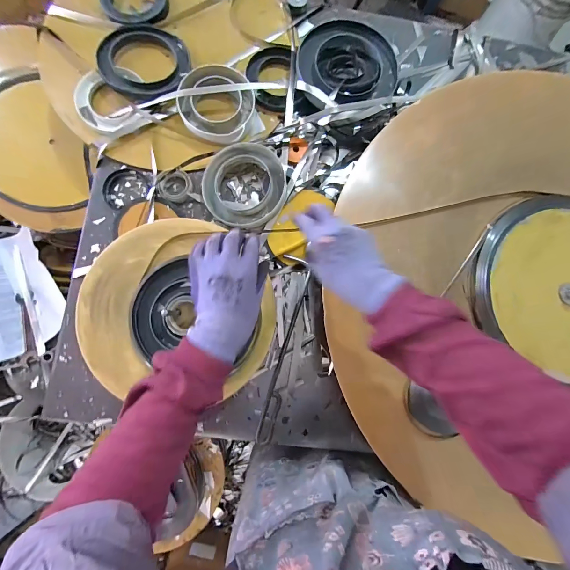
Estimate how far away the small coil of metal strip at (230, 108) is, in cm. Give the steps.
Edge pixels: (216, 64), (216, 144)
True size ≈ 14.5 cm
Size in pixels = 144 - 64 = 80 px
Focal length ≈ 280 px
Distance = focal length * true size / size in pixels = 280 * 14.5 / 80 = 50.8 cm
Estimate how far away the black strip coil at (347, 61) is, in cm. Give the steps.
Edge pixels: (297, 61), (396, 61)
True size ≈ 18.7 cm
Size in pixels = 396 - 297 = 99 px
Distance = focal length * true size / size in pixels = 280 * 18.7 / 99 = 52.9 cm
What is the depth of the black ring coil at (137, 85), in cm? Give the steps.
Edge pixels: (96, 64), (191, 64)
True size ≈ 17.1 cm
Size in pixels = 191 - 96 = 95 px
Distance = focal length * true size / size in pixels = 280 * 17.1 / 95 = 50.4 cm
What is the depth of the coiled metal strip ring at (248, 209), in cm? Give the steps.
Edge pixels: (244, 142), (244, 230)
True size ≈ 15.4 cm
Size in pixels = 230 - 142 = 88 px
Distance = focal length * true size / size in pixels = 280 * 15.4 / 88 = 49.0 cm
